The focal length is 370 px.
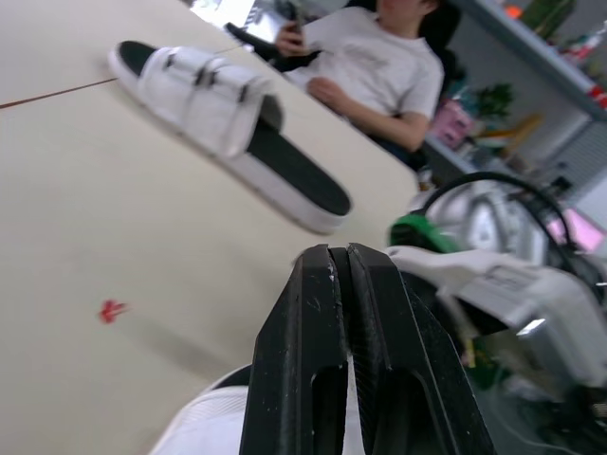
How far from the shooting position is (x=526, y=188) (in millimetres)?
214

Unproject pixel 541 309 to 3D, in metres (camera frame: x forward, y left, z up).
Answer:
(0.127, -0.081, -0.029)

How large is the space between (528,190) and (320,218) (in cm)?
17.2

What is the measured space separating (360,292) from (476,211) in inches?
6.27

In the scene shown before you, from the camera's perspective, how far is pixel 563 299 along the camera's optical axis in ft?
0.419

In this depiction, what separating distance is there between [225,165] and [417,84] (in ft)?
3.297

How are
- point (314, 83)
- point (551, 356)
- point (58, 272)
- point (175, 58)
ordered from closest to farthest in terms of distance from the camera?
point (551, 356) → point (58, 272) → point (175, 58) → point (314, 83)

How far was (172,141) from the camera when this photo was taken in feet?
1.044

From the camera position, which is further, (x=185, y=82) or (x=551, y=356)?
(x=185, y=82)

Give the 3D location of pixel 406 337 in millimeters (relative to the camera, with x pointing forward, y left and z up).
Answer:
(63, -17, -19)

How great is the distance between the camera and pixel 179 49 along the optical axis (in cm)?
31.8

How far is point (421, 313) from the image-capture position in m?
0.071

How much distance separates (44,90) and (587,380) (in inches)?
14.03

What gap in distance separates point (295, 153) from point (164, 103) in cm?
13.0

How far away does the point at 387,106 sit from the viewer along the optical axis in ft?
3.789

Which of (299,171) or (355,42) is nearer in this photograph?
(299,171)

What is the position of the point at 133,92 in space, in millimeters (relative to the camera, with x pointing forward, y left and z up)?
(324, 150, 117)

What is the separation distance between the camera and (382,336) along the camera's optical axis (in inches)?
2.47

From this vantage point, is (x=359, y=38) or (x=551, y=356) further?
(x=359, y=38)

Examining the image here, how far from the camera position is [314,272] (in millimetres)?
77

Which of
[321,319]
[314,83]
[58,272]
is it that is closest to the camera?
[321,319]

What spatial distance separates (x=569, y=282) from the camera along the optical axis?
0.131m

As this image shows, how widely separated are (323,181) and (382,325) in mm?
314
